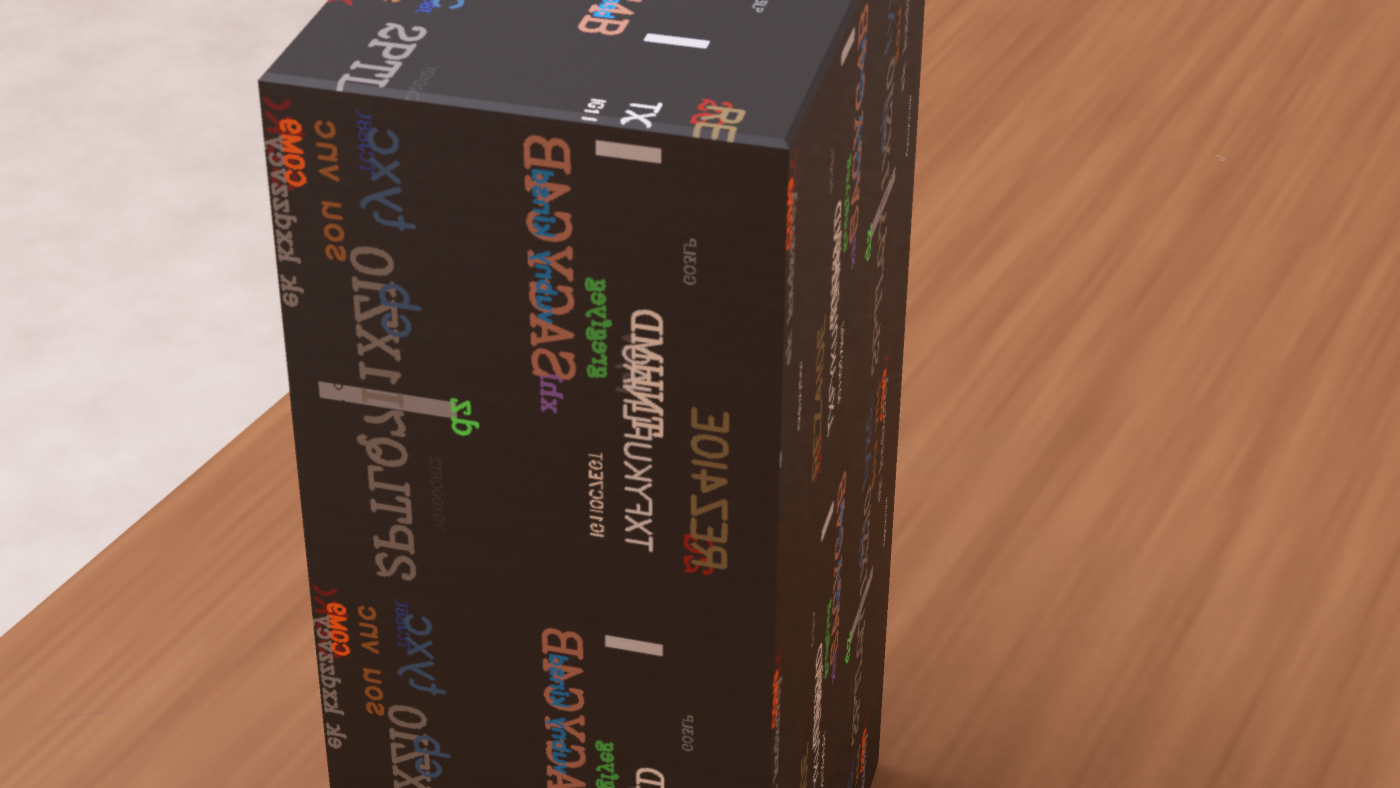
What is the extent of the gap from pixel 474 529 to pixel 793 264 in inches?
2.39

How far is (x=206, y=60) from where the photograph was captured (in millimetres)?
2229

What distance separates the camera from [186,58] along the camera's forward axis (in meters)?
2.232

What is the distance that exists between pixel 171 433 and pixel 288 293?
1474mm

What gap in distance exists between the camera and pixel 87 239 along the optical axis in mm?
1976

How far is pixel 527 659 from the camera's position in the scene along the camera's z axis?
345 millimetres

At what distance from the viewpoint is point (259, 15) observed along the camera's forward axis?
90.71 inches

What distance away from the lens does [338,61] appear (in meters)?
0.307

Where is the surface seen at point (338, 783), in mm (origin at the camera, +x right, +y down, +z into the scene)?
(-52, 56, 368)

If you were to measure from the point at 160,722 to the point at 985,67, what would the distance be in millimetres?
324

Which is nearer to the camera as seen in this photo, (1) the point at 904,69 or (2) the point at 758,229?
(2) the point at 758,229

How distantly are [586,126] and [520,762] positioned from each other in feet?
0.337

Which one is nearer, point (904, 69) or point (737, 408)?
point (737, 408)

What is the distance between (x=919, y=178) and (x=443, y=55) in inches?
13.77

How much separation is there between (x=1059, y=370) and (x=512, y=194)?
0.290 m

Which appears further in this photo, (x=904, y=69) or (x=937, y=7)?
(x=937, y=7)

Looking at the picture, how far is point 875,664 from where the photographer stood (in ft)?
1.445

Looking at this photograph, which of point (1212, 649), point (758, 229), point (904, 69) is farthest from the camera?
point (1212, 649)

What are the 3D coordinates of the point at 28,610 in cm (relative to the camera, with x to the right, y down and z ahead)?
(-42.2, 13.6, 160.0)

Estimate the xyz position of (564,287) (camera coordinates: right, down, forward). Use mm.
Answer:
(-16, -13, 310)

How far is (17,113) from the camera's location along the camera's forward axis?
214.6cm

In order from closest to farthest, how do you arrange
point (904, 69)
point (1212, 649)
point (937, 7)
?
point (904, 69)
point (1212, 649)
point (937, 7)

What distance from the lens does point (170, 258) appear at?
1953mm
